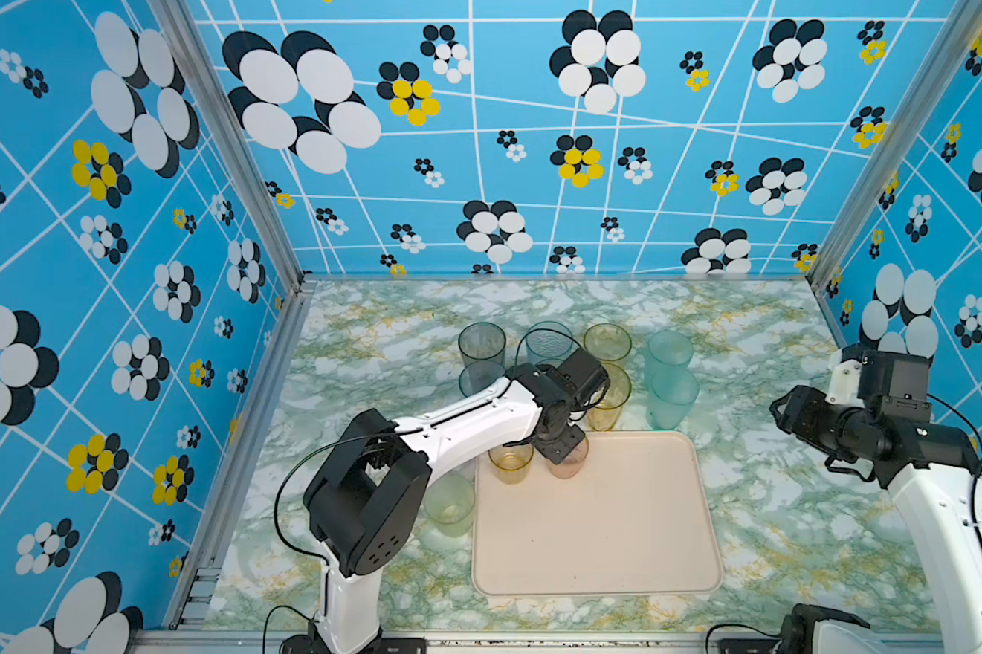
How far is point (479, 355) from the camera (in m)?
0.929
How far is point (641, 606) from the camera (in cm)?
80.4
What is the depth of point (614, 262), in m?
1.245
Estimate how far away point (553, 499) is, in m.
0.911
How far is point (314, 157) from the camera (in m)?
1.037
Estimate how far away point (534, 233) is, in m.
1.184
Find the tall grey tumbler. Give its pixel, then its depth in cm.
(491, 341), 96.5 cm
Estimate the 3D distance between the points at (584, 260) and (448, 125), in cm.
43.0
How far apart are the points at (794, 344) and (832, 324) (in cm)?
17.2
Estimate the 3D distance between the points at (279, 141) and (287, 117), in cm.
5.5
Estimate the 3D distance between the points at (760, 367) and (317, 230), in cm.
95.9
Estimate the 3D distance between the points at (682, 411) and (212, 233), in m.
0.892
